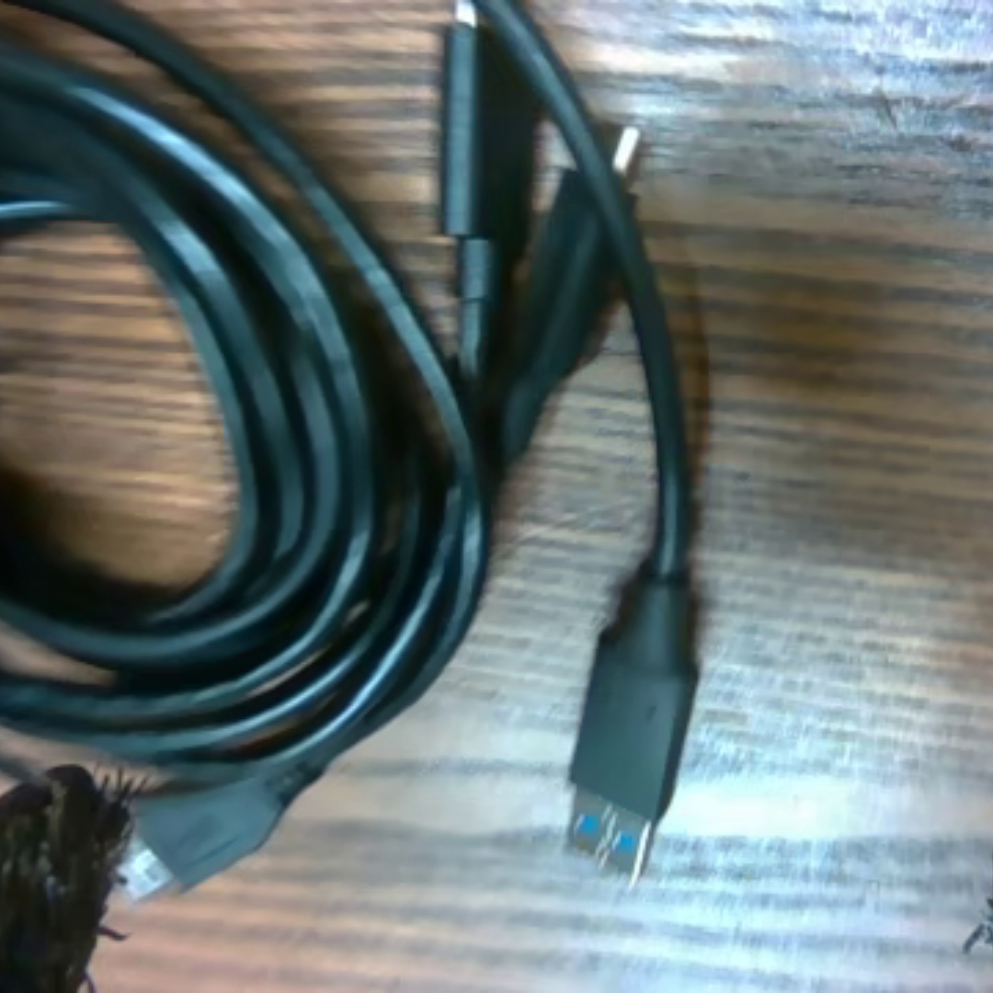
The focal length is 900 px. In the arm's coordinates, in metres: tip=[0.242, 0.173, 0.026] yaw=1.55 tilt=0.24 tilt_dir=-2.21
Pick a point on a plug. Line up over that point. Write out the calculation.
Plug: pixel (646, 660)
Spot straight below the gripper: (605, 700)
Error right in the picture ≈ 0.005 m
Error up in the picture ≈ 0.007 m
Picture right, in the arm's axes = (cos(yaw), sin(yaw)) = (cos(1.55), sin(1.55)) = (0.021, 1.000)
Picture up, in the arm's axes = (-sin(yaw), cos(yaw)) = (-1.000, 0.021)
Move = error right · picture right + error up · picture up = 0.005 · (0.021, 1.000) + 0.007 · (-1.000, 0.021) = (-0.007, 0.005) m
New position = tip + move = (0.242, 0.173) + (-0.007, 0.005) = (0.235, 0.178) m
Distance to move = √((-0.007)² + 0.005²) = 0.009 m
Lined up to begin with (within 0.02 m)? 0.009 < 0.02, so yes
